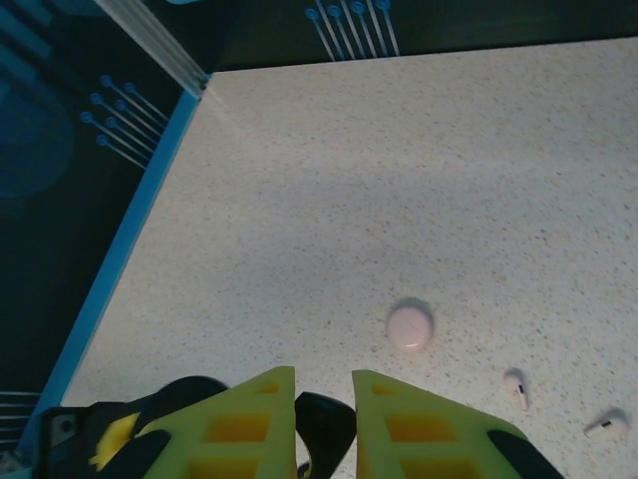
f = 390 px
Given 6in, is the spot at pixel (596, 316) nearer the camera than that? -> no
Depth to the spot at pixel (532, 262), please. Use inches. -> 15.9in
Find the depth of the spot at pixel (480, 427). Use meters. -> 0.064m
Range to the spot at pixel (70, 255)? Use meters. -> 0.652m
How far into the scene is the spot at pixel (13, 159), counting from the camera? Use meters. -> 0.563m
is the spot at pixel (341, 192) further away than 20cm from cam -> yes
